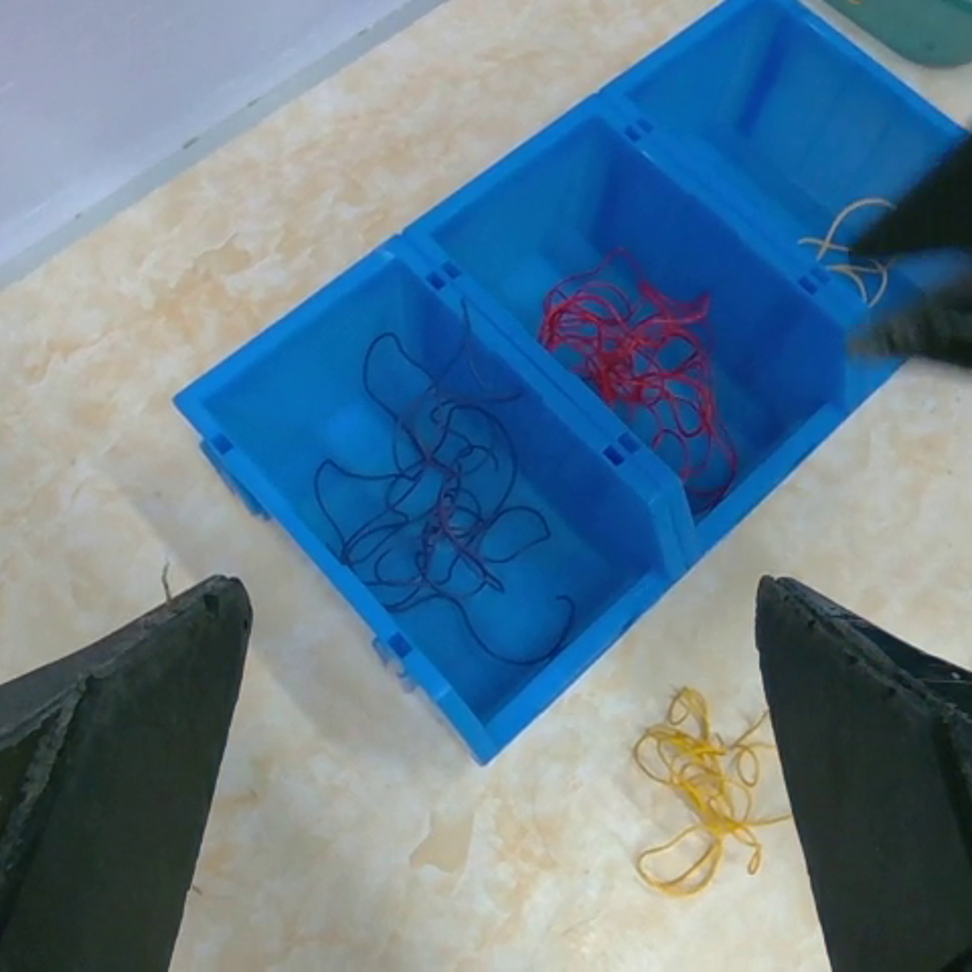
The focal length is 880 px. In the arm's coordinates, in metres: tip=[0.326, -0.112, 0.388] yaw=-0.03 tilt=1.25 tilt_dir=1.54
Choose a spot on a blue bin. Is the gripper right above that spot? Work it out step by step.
Blue bin: pixel (296, 410)
Where the gripper would land: (501, 756)
Gap right in the image ~ -0.121 m
Gap up in the image ~ 0.194 m
Image right, in the arm's axes = (cos(yaw), sin(yaw)) = (cos(-0.03), sin(-0.03)) = (1.000, -0.030)
Image up, in the arm's axes = (-sin(yaw), cos(yaw)) = (0.030, 1.000)
Move = gap right * image right + gap up * image up = -0.121 * (1.000, -0.030) + 0.194 * (0.030, 1.000) = (-0.115, 0.198) m
Target = tip + move = (0.326, -0.112) + (-0.115, 0.198) = (0.211, 0.086) m
Length of the move = sqrt((-0.115)**2 + 0.198**2) = 0.229 m
Lined up (within 0.02 m)? 0.229 >= 0.02, so no
